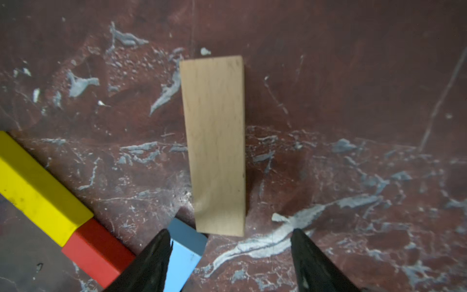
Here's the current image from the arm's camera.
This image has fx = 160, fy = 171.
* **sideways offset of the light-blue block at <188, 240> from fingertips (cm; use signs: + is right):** -2.8
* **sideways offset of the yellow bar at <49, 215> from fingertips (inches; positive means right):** -5.2
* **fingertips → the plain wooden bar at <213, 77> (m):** 0.082
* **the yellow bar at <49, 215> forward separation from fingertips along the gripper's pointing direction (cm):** 2.2
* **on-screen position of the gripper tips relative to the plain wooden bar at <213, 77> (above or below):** below
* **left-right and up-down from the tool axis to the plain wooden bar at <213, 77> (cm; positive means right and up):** -0.8, 7.9
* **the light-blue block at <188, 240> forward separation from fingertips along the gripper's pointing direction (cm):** 0.8
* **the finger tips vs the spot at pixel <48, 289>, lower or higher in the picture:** higher
